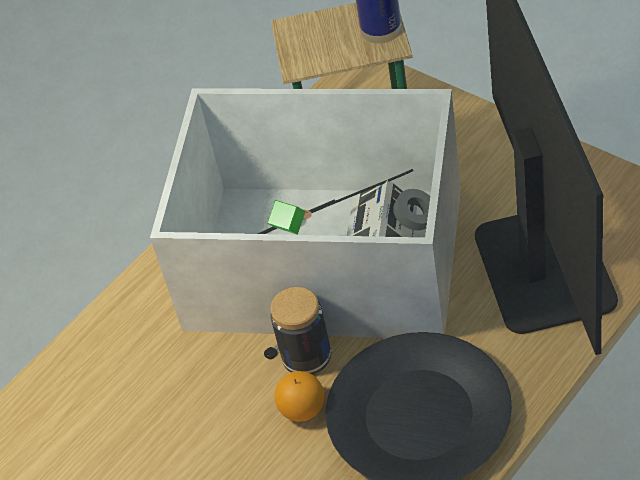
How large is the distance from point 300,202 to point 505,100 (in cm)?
38.8

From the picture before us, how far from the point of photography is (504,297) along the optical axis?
2.187 meters

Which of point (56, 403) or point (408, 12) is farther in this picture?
point (408, 12)

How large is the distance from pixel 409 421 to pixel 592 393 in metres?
0.983

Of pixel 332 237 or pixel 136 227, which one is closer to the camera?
pixel 332 237

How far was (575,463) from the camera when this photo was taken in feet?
9.395

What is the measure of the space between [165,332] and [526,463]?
3.108 feet

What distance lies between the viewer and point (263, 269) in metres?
2.095

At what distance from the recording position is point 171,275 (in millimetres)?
2138

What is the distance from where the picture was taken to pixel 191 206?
88.07 inches

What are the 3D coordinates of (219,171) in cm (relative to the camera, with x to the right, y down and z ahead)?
(-16.3, -11.1, 238.8)

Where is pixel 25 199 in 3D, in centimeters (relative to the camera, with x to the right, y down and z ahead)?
(-70.7, -9.7, 353.6)

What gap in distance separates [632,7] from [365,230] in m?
1.727

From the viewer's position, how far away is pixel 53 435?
214.9 centimetres

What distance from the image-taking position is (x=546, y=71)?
1865mm

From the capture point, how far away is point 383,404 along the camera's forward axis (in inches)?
82.69

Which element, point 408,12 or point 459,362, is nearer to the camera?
point 459,362

